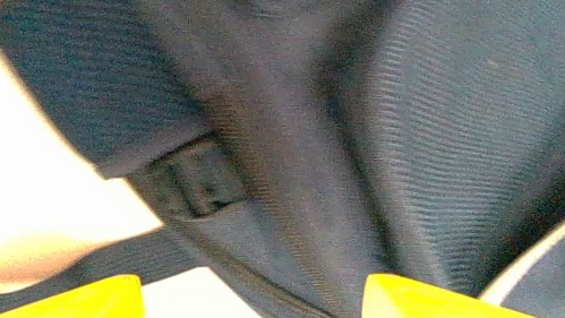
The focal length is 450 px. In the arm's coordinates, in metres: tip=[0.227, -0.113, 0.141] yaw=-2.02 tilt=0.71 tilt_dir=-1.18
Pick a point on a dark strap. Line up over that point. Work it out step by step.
Dark strap: pixel (153, 256)
Where the gripper would land: (116, 222)
Offset right in the picture ≈ 0.015 m
Offset up in the picture ≈ -0.016 m
Picture right, in the arm's axes = (cos(yaw), sin(yaw)) = (cos(-2.02), sin(-2.02)) = (-0.434, -0.901)
Picture up, in the arm's axes = (-sin(yaw), cos(yaw)) = (0.901, -0.434)
Move = offset right × picture right + offset up × picture up = 0.015 × (-0.434, -0.901) + (-0.016) × (0.901, -0.434) = (-0.021, -0.007) m
Target = tip + move = (0.227, -0.113) + (-0.021, -0.007) = (0.206, -0.120) m
Distance to move = √((-0.021)² + (-0.007)²) = 0.022 m
Lined up already (within 0.02 m)? 0.022 ≥ 0.02, so no
